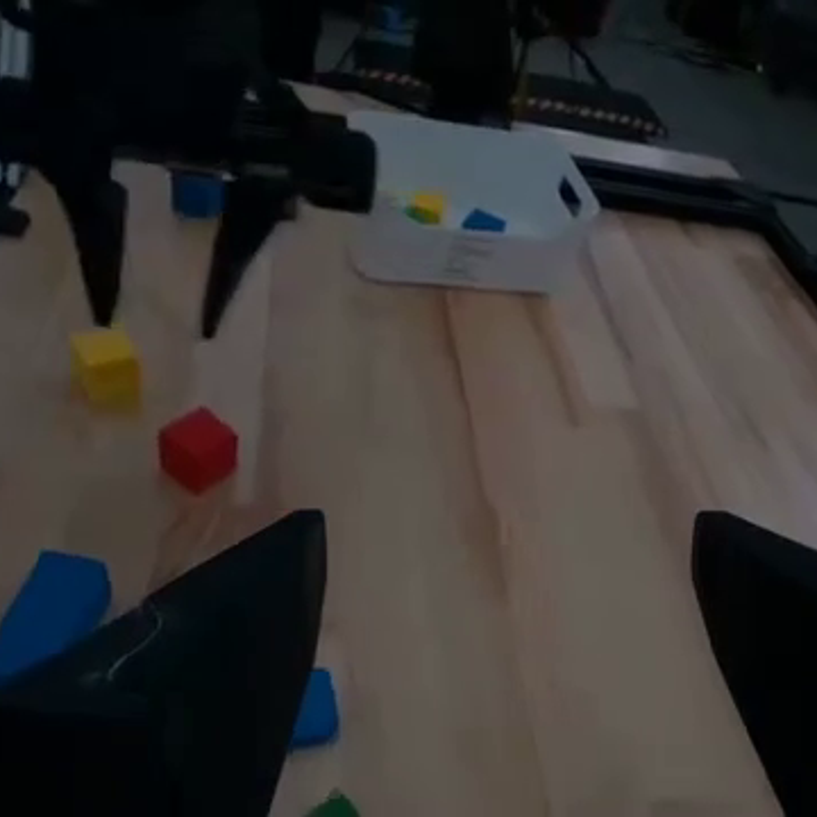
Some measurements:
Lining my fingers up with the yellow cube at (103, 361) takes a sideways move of 8 in to the left.
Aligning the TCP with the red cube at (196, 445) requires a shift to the left.
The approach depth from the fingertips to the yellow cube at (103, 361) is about 12 in.
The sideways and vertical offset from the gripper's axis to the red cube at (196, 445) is 6 in to the left and 4 in down.
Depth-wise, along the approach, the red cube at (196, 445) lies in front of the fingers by 10 in.
